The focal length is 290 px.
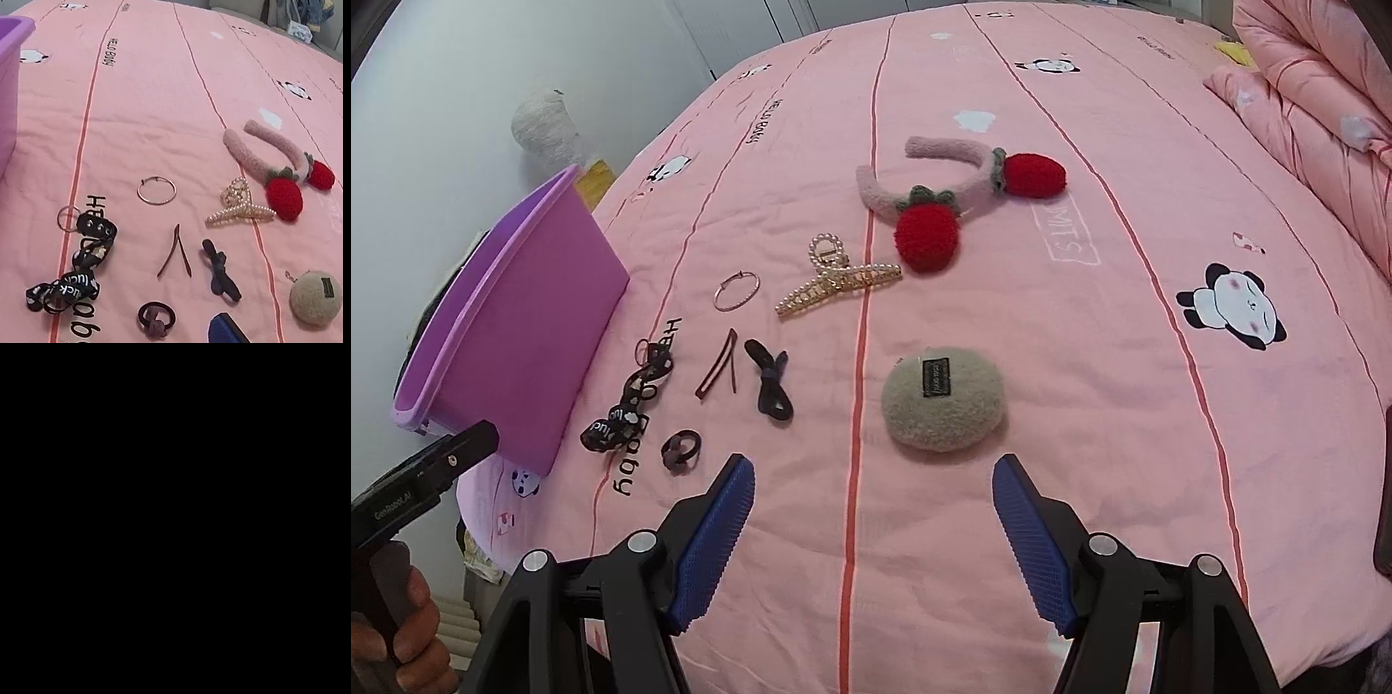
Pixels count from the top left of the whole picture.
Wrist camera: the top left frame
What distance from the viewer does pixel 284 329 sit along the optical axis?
0.283 metres

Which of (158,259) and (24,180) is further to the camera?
(24,180)

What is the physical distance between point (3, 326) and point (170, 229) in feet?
0.703

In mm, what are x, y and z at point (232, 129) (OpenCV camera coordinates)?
(109, -75, 507)

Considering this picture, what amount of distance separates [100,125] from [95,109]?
0.047 metres

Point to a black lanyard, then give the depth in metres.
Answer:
(69, 284), 0.227 metres

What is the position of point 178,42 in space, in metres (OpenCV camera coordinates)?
(0.043, -0.410, 0.867)

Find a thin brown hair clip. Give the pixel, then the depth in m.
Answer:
(176, 234), 0.336 m

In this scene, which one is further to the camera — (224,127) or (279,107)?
(279,107)

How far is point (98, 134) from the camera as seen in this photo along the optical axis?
17.19 inches

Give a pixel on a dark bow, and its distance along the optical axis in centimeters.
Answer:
(220, 270), 30.8 centimeters

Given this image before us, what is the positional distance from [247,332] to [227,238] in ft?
0.390

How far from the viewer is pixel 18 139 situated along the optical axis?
39.1 centimetres

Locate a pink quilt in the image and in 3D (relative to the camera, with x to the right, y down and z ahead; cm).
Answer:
(191, 115), at (4.0, -10.6, 54.7)

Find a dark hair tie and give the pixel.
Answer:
[156, 318]

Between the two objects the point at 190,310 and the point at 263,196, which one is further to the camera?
the point at 263,196

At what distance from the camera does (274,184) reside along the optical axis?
1.391ft

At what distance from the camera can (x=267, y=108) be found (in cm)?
67.2

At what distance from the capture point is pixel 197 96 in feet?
2.006

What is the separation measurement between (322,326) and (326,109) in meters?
0.729

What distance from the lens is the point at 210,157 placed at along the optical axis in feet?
1.528

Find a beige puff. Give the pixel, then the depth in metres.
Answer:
[316,298], 0.286 metres

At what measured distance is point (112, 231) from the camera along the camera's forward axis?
0.296m
